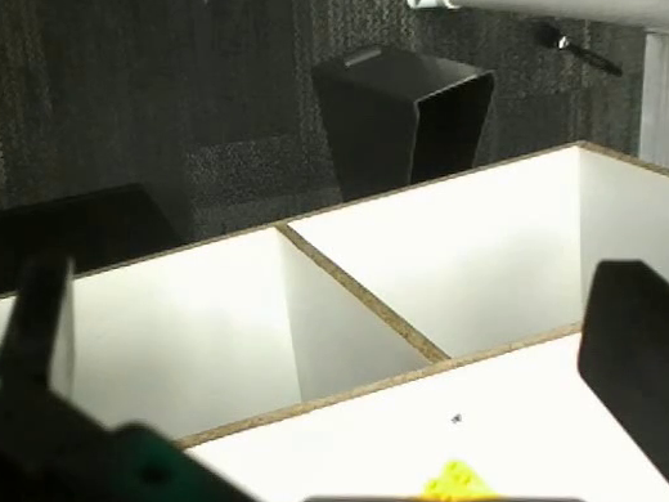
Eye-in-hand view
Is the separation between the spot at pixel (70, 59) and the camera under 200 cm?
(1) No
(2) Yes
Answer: (2) Yes
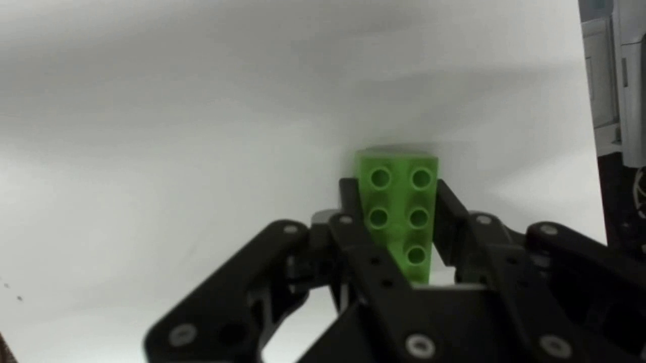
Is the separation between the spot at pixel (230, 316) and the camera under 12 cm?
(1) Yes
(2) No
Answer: (1) Yes
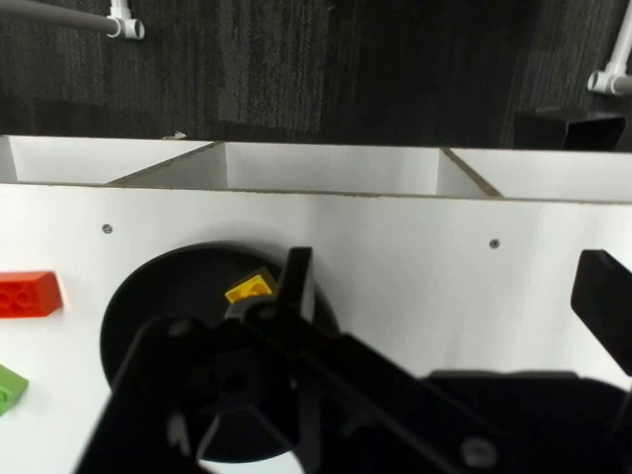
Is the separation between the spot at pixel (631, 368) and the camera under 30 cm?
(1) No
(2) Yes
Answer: (2) Yes
